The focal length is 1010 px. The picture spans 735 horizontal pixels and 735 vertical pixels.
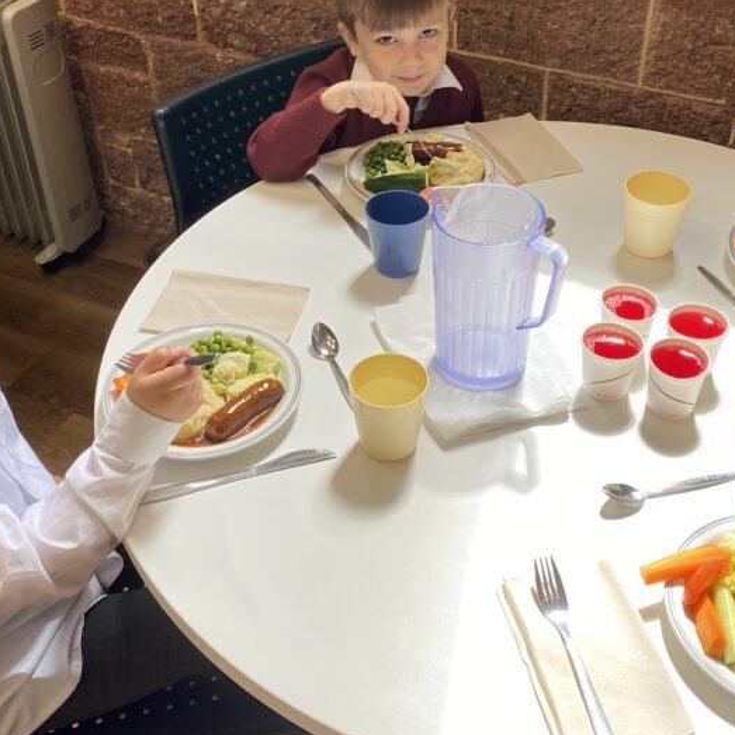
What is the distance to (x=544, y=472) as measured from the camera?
1.12m

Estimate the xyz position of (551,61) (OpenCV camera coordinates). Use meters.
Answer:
(0.38, -0.64, 2.06)

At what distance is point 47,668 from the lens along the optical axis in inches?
46.5

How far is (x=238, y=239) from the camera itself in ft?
4.87

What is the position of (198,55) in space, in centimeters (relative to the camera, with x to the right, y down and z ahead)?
(-41, -77, 245)

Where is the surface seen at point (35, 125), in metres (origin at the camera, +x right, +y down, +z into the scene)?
(-0.84, -0.61, 2.55)

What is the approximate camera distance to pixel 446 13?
176 centimetres

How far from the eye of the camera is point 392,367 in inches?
45.3

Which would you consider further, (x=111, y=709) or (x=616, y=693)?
(x=111, y=709)

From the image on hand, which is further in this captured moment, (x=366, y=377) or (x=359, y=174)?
(x=359, y=174)

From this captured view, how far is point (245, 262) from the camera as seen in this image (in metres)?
1.44

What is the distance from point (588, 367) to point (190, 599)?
20.5 inches

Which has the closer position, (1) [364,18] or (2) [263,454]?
(2) [263,454]

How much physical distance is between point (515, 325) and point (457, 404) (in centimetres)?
12

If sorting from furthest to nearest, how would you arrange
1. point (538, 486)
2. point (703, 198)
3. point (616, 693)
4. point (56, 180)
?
point (56, 180) > point (703, 198) > point (538, 486) > point (616, 693)

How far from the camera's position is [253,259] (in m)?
1.45

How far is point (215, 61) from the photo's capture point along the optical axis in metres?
2.44

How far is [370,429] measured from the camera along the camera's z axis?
110 cm

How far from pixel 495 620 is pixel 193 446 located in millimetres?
395

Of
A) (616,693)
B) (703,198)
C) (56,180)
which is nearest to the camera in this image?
(616,693)

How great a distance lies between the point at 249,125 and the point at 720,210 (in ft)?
2.78

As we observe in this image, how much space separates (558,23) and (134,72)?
3.76ft

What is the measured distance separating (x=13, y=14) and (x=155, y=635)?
5.64ft
